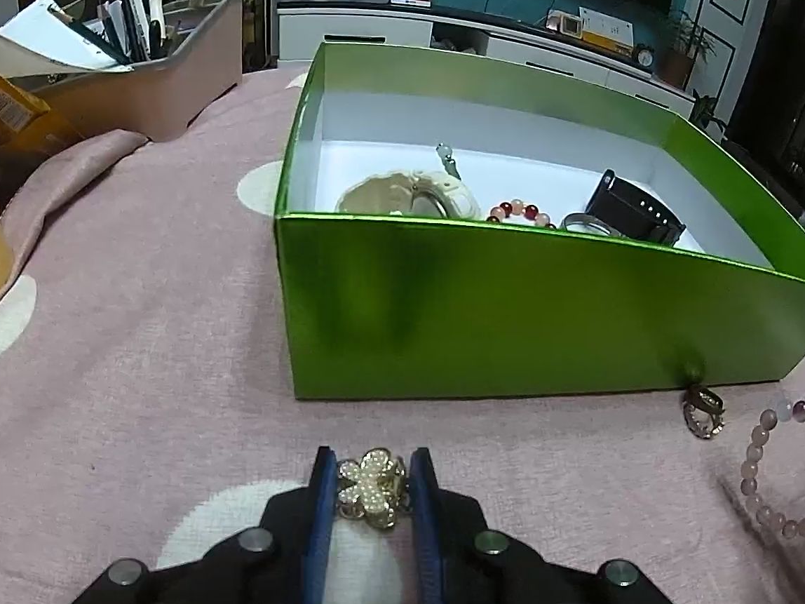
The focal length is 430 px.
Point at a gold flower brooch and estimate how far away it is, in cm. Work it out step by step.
Position in the image: (375, 492)
Endpoints: (370, 527), (372, 448)
Size in the image = √((372 - 370)² + (527 - 448)²) = 79 px
Actual size ≈ 2.4 cm
Distance = focal length · actual size / size in the image = 430 · 2.4 / 79 = 13.1 cm
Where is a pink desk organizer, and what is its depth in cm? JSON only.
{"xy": [161, 81], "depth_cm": 23.7}
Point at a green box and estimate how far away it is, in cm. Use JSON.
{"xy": [512, 313], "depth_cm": 11.5}
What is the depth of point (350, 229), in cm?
9.1
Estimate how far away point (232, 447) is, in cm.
13.2
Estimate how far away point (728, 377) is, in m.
0.156
